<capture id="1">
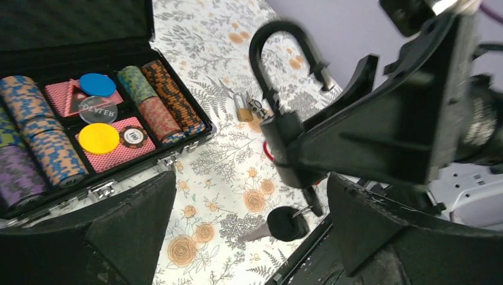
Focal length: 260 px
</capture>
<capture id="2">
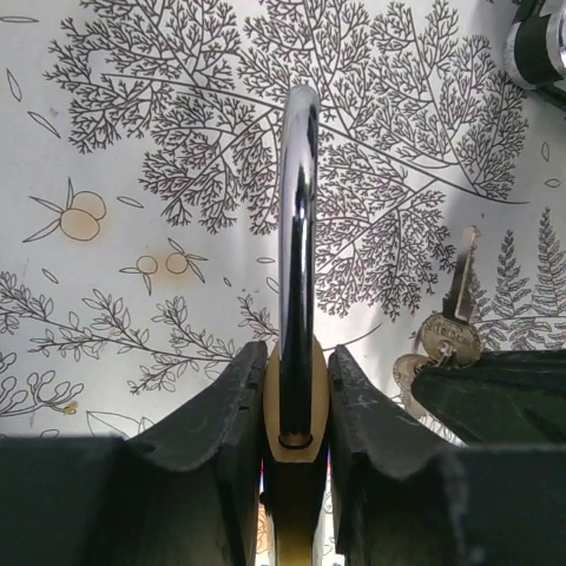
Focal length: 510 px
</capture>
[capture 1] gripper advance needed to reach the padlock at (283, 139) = 2.2 cm
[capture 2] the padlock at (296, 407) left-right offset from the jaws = right by 0.1 cm
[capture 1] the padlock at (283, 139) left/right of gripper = right
